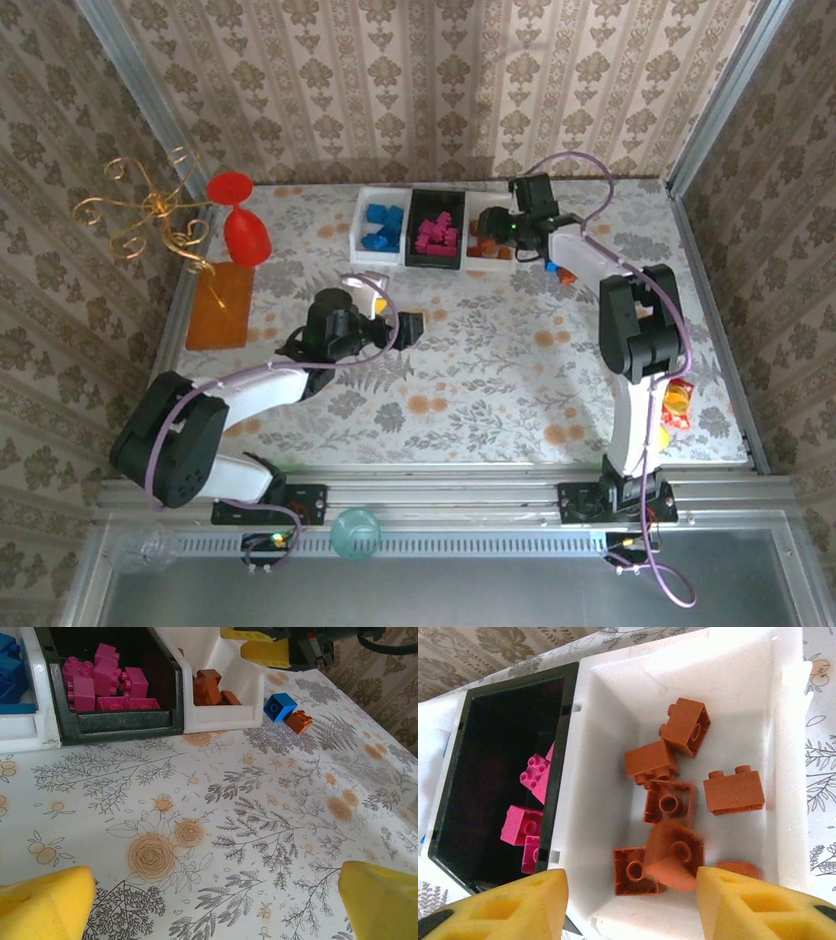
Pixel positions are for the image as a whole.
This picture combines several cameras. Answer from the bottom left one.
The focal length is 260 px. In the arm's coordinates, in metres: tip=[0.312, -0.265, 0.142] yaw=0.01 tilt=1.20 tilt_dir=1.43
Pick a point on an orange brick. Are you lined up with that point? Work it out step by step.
Orange brick: at (300, 723)
Spot straight below the gripper: (154, 938)
Error right in the image ~ 0.189 m
Error up in the image ~ 0.310 m
Image right, in the arm's axes = (cos(yaw), sin(yaw)) = (cos(0.01), sin(0.01)) = (1.000, 0.010)
Image up, in the arm's axes = (-sin(yaw), cos(yaw)) = (-0.010, 1.000)
Move = error right * image right + error up * image up = 0.189 * (1.000, 0.010) + 0.310 * (-0.010, 1.000) = (0.186, 0.312) m
Goal = tip + move = (0.312, -0.265) + (0.186, 0.312) = (0.498, 0.047) m
Distance to move = sqrt(0.186**2 + 0.312**2) = 0.363 m
Lined up (within 0.02 m)? 0.363 >= 0.02, so no
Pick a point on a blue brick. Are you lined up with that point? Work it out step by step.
Blue brick: at (281, 705)
Spot straight below the gripper: (154, 938)
Error right in the image ~ 0.149 m
Error up in the image ~ 0.324 m
Image right, in the arm's axes = (cos(yaw), sin(yaw)) = (cos(0.01), sin(0.01)) = (1.000, 0.010)
Image up, in the arm's axes = (-sin(yaw), cos(yaw)) = (-0.010, 1.000)
Move = error right * image right + error up * image up = 0.149 * (1.000, 0.010) + 0.324 * (-0.010, 1.000) = (0.146, 0.325) m
Goal = tip + move = (0.312, -0.265) + (0.146, 0.325) = (0.458, 0.060) m
Distance to move = sqrt(0.146**2 + 0.325**2) = 0.356 m
Lined up (within 0.02 m)? 0.356 >= 0.02, so no
